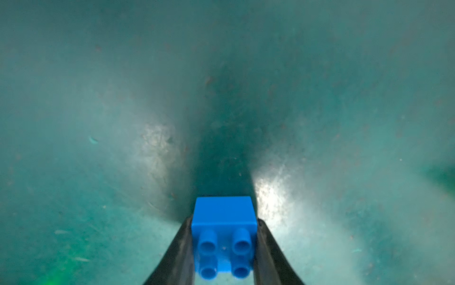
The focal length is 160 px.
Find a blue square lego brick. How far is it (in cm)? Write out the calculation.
Position in the image: (225, 223)
Opposite edges: (192, 238), (255, 237)
Size in pixels = sqrt((255 - 192)^2 + (238 - 237)^2) = 63 px
True size ≈ 3.1 cm
Distance = focal length * true size / size in pixels = 160 * 3.1 / 63 = 7.9 cm
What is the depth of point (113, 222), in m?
0.097
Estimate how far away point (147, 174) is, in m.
0.087
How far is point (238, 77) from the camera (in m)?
0.073
